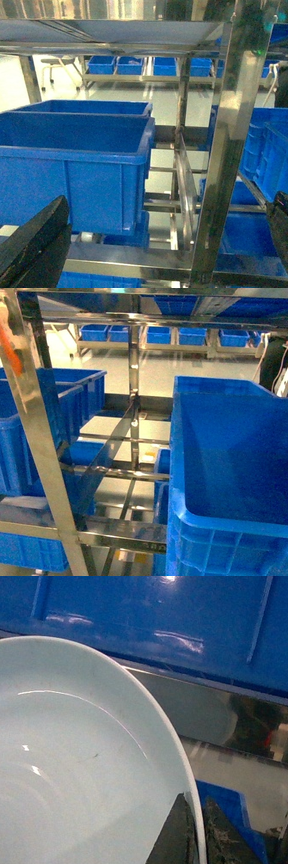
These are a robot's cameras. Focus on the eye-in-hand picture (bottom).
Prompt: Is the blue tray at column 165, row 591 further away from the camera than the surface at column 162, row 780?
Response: yes

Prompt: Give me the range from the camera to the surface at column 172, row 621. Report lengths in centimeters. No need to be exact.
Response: approximately 27 cm

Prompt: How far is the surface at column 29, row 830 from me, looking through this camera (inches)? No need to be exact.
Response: approximately 5 in

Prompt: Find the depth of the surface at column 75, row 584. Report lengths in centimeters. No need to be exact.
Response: approximately 30 cm

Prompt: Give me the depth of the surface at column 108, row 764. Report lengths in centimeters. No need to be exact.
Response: approximately 12 cm

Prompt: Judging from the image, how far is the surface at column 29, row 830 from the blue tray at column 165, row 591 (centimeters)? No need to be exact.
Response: approximately 21 cm

